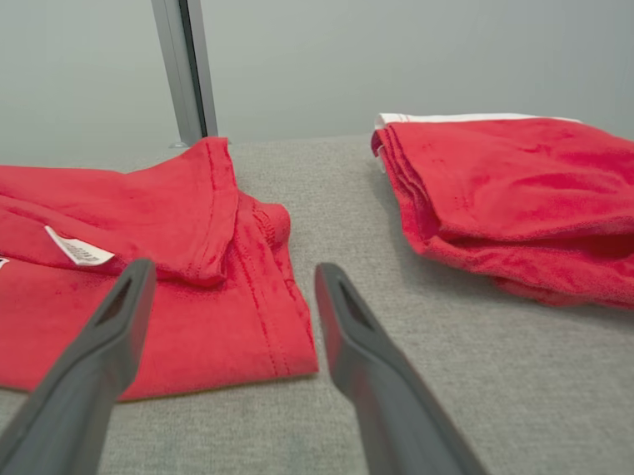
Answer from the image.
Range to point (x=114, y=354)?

about 7.3cm

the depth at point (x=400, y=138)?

about 27.0cm

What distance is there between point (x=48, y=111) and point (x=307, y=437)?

about 68.6cm

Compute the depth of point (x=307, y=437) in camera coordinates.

about 15.1cm

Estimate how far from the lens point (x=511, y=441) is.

about 15.9cm

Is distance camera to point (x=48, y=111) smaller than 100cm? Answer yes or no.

yes

